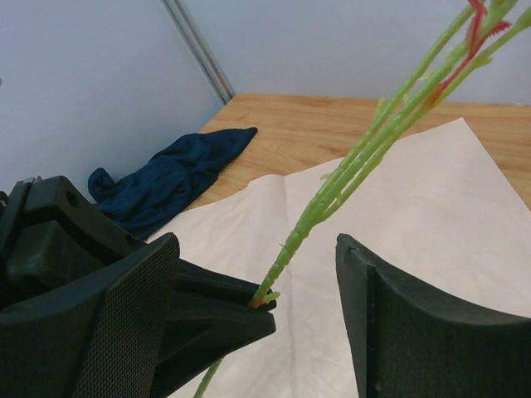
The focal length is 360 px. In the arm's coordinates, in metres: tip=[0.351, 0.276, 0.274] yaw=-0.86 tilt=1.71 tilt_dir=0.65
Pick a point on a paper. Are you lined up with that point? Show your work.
Paper: pixel (436, 213)
Spot straight below the gripper: below the image
Gap right in the image ~ 0.117 m
Gap up in the image ~ 0.203 m
Image right, in the arm's axes = (cos(yaw), sin(yaw)) = (cos(-0.86), sin(-0.86)) = (0.652, -0.758)
Image up, in the arm's axes = (-sin(yaw), cos(yaw)) = (0.758, 0.652)
Move = gap right * image right + gap up * image up = 0.117 * (0.652, -0.758) + 0.203 * (0.758, 0.652) = (0.230, 0.044) m
New position = tip + move = (0.351, 0.276) + (0.230, 0.044) = (0.581, 0.320) m
Distance to move = sqrt(0.230**2 + 0.044**2) = 0.234 m
Lined up (within 0.02 m)? 0.234 >= 0.02, so no
